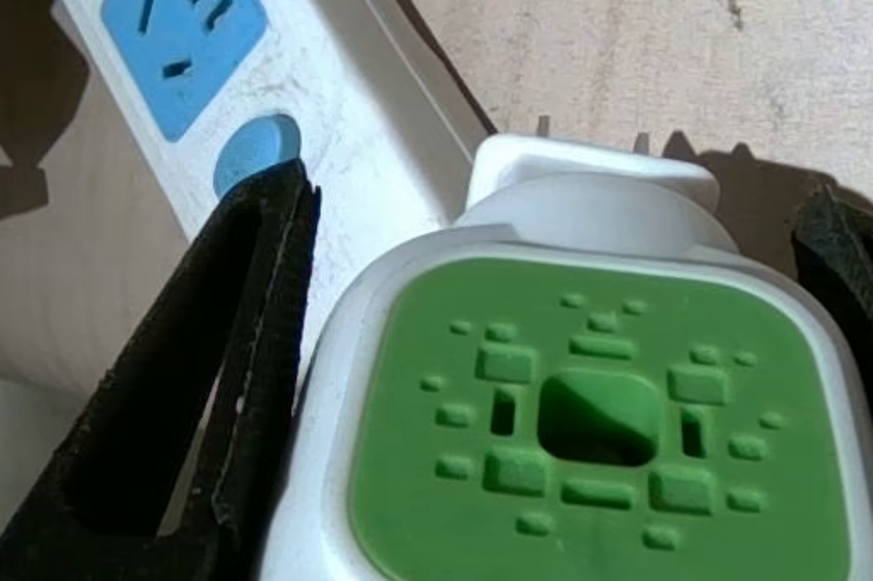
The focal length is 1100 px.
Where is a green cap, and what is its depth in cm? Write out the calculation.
Position in the image: (594, 448)
Edge pixels: (361, 424), (840, 470)
Size in the image = sqrt((840 - 361)^2 + (470 - 424)^2) = 481 px
Actual size ≈ 3.5 cm
Distance = focal length * actual size / size in the image = 1100 * 3.5 / 481 = 8.0 cm
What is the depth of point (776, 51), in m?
0.17
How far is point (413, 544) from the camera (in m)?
0.07
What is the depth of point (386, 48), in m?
0.19
